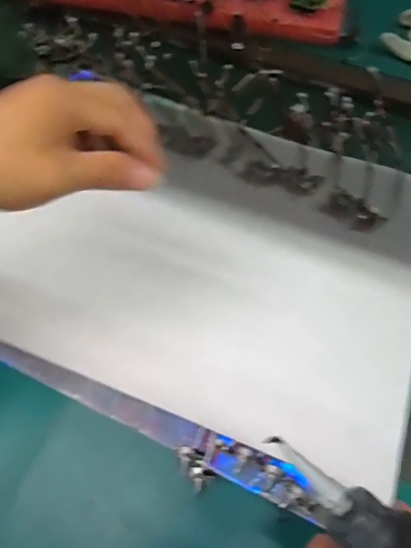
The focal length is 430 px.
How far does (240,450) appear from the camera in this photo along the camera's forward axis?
331 mm

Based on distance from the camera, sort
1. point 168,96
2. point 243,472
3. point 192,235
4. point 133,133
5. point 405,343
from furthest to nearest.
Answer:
point 168,96, point 192,235, point 405,343, point 243,472, point 133,133

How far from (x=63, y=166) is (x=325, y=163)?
14.11 inches

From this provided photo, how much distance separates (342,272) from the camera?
43.0 cm

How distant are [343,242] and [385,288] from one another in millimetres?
64

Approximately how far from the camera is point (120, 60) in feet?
2.000

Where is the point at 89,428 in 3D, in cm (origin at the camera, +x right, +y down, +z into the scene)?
(-9.7, 12.9, 35.6)

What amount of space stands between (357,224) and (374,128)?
17.7cm

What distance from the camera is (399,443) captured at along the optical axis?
0.334 metres

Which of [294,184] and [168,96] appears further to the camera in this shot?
[168,96]

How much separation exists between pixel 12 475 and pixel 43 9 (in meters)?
0.624

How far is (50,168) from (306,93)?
0.469 meters

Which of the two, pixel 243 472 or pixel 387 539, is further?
pixel 243 472

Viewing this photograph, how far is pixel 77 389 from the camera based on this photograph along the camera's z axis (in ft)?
1.217

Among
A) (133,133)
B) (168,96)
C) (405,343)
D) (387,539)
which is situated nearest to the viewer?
(387,539)

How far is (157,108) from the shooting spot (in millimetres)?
546

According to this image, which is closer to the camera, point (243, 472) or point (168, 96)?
point (243, 472)

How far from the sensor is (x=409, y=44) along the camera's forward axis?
1.956 ft

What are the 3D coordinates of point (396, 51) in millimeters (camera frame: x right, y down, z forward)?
(263, -308, 599)

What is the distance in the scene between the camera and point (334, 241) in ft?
1.474

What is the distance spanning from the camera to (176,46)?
615 mm

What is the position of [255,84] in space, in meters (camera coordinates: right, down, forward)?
(0.067, -0.254, 0.577)

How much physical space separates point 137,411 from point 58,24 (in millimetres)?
578
